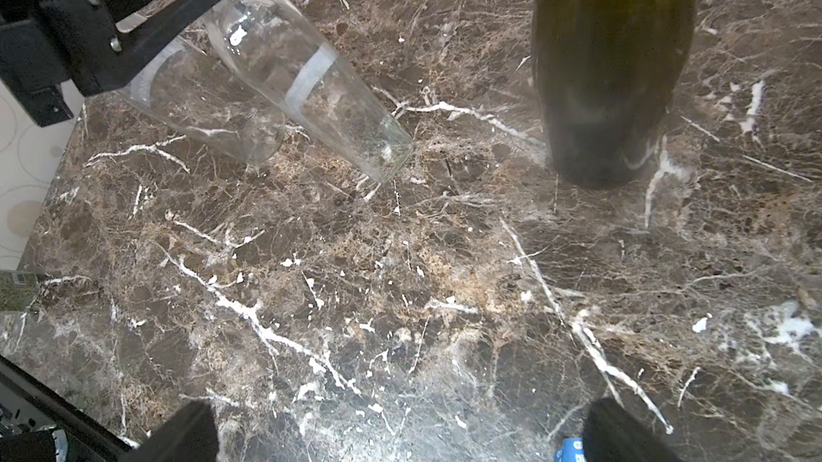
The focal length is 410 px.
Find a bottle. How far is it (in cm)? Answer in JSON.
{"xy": [257, 35], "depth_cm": 23.5}
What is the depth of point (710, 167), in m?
0.296
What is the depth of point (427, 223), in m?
0.372
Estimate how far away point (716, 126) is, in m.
0.301
